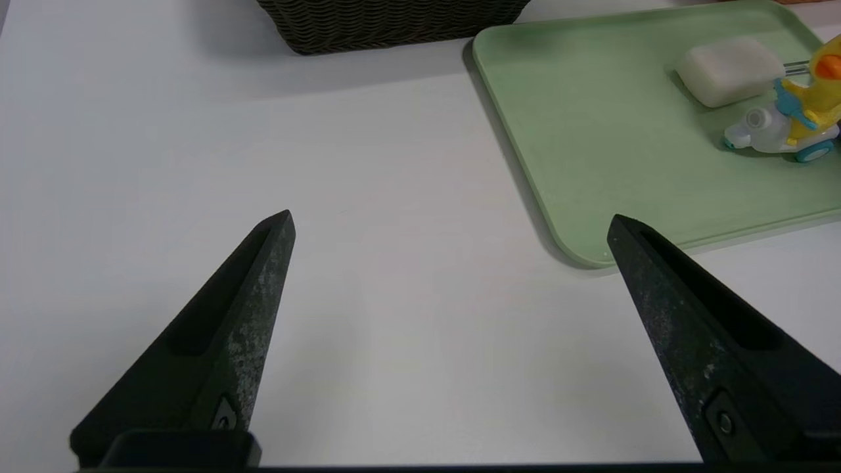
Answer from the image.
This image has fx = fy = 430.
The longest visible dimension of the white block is 0.092 meters.
